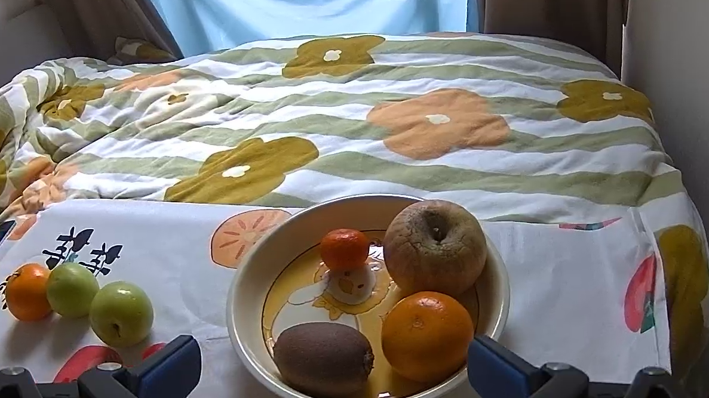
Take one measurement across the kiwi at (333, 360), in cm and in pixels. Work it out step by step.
Physical size ~ 6.3 cm
Edges: (274, 360), (373, 360)
Size in pixels = 373 - 274 = 99 px
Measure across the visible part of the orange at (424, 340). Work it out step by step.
Physical size ~ 5.5 cm
Edges: (412, 379), (439, 293)
Size in pixels = sqrt((439 - 412)**2 + (379 - 293)**2) = 90 px
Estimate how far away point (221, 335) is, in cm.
33.3
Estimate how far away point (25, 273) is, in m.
0.355
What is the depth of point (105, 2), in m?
1.490
